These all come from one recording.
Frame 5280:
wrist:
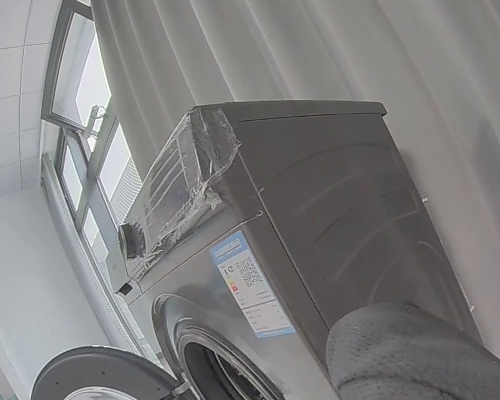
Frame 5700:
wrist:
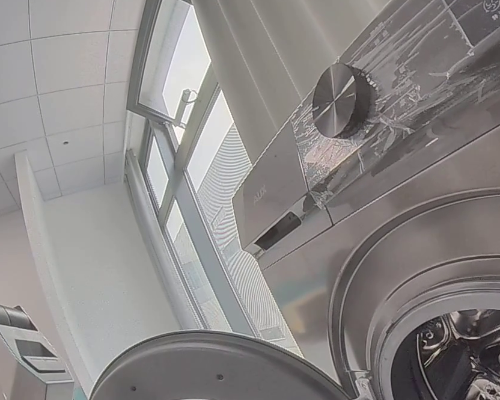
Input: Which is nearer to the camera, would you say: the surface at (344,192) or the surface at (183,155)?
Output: That would be the surface at (344,192).
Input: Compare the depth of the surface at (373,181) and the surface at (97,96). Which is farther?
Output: It would be the surface at (97,96).
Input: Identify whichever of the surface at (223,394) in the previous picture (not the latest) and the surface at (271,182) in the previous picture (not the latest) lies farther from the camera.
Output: I think the surface at (223,394) in the previous picture (not the latest).
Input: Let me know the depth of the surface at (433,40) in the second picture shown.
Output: Approximately 163 mm.
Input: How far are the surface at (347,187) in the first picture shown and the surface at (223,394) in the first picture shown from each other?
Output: I'd say 532 mm.
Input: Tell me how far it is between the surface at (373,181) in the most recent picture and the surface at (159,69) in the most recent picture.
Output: That's roughly 2912 mm.
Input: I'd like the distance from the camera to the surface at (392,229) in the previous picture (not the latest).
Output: The depth is 418 mm.
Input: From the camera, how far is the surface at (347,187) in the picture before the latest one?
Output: 393 mm.
